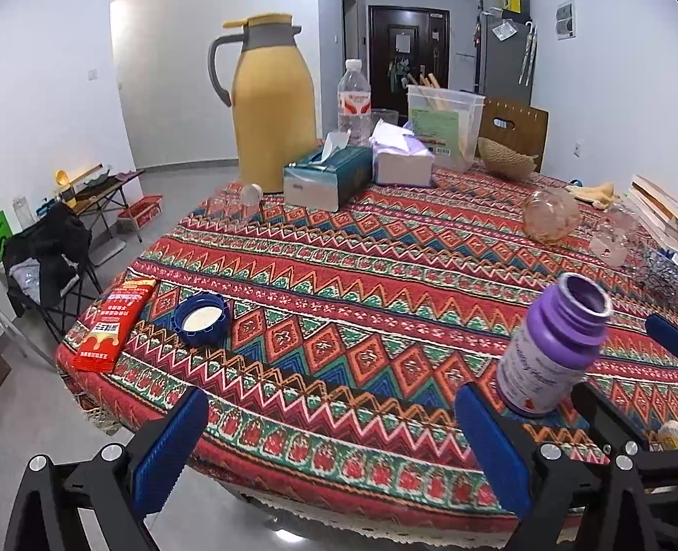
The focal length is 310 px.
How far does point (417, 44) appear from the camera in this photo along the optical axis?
348.3cm

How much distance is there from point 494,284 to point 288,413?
246mm

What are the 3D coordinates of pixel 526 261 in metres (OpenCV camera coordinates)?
(0.239, -0.022, 0.340)

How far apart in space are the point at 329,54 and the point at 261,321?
305.6cm

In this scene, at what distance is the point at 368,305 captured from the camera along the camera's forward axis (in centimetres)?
27.8

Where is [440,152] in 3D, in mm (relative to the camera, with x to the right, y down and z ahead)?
(211, -260, 582)

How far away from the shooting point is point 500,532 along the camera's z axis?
0.418 feet

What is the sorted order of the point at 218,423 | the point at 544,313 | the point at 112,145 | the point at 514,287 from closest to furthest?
the point at 544,313 < the point at 218,423 < the point at 514,287 < the point at 112,145

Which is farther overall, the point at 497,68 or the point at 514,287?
the point at 497,68

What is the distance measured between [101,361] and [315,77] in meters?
2.792

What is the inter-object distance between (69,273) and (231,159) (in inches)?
91.06

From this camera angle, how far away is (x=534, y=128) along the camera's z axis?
3.195 ft

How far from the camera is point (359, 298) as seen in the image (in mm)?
286

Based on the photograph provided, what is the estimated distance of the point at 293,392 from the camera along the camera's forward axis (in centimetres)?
20.8

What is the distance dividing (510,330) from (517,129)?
115.8cm

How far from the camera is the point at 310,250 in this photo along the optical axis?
13.85 inches

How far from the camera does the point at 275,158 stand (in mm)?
457

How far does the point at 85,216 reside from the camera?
5.052 feet

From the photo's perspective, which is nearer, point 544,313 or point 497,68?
point 544,313

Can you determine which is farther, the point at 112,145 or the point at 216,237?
the point at 112,145

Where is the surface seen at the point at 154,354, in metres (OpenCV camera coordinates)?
(-0.164, 0.067, 0.231)

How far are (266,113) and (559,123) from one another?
2410 mm

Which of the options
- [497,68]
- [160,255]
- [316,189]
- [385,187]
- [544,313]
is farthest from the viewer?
[497,68]
